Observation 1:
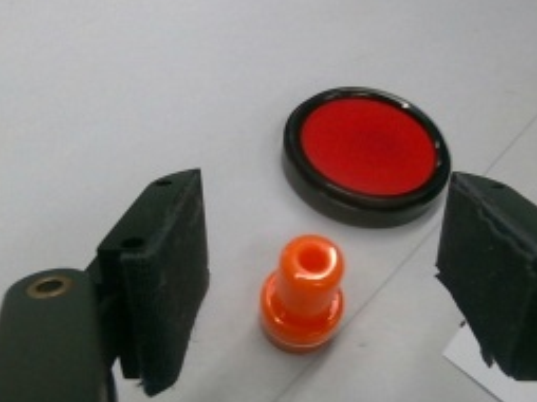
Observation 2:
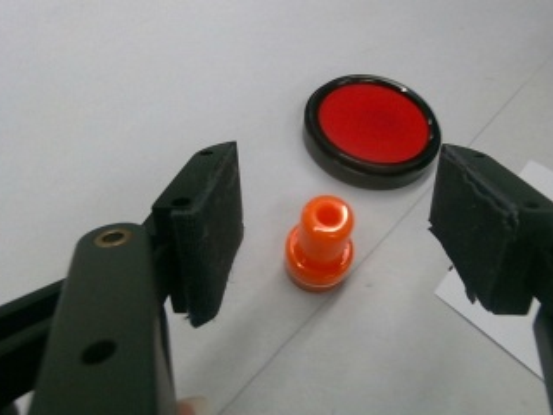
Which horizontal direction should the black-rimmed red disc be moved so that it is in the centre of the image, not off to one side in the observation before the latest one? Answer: left
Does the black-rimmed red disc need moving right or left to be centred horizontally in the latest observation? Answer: left
